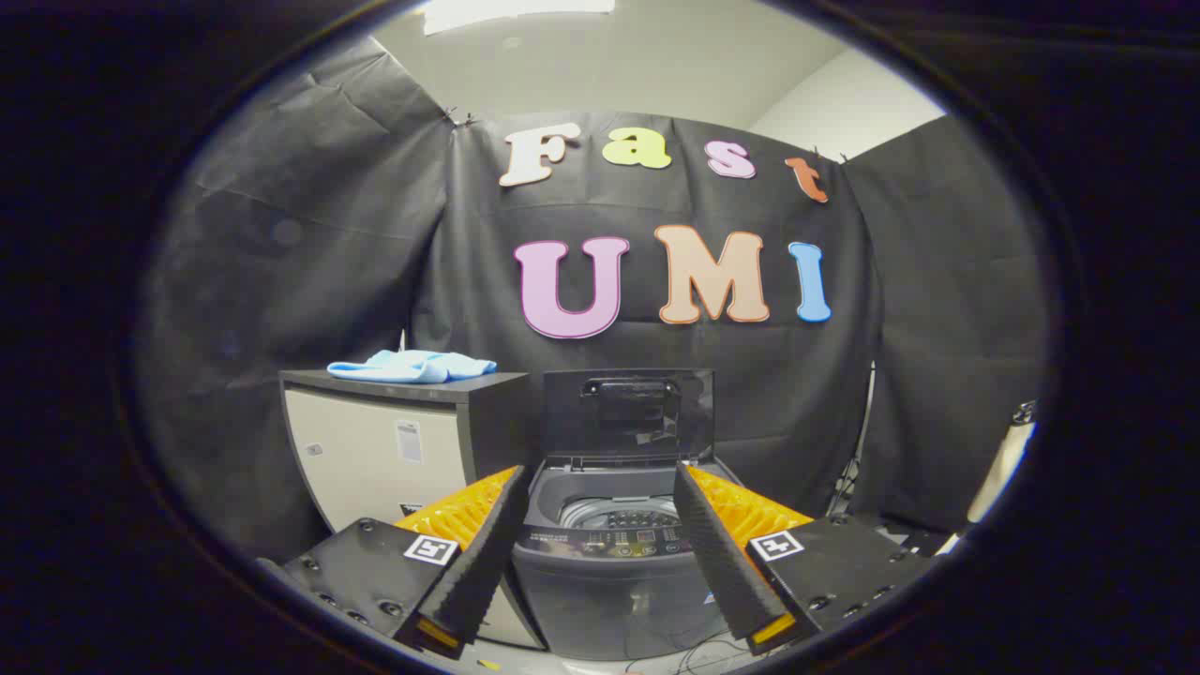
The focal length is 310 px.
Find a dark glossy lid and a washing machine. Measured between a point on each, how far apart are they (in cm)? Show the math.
Dark glossy lid: at (626, 415), depth ~ 57.5 cm
Washing machine: at (573, 568), depth ~ 25.9 cm
Difference in the image plane ~ 15.8 cm
Depth difference = 57.5 - 25.9 = 31.6 cm
Total distance = sqrt(difference in the image plane**2 + depth difference**2) = sqrt(15.8**2 + 31.6**2) = 35.3 cm
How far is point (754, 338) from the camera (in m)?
0.78
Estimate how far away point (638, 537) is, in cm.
30.9
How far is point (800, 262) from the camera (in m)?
0.79
